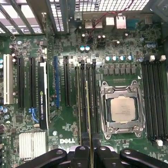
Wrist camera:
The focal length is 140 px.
Is the point at x=165, y=50 set back farther from the camera than the point at x=52, y=81? True or false? True
How far away from the viewer does the point at x=100, y=54 sit, in centimetres? Number only. 25.9
What depth does the camera see the CPU socket at x=122, y=108 at, in centimetres? Number only. 24.5
camera to the point at x=11, y=81 distance pls
Use centimetres. Number only. 23.8
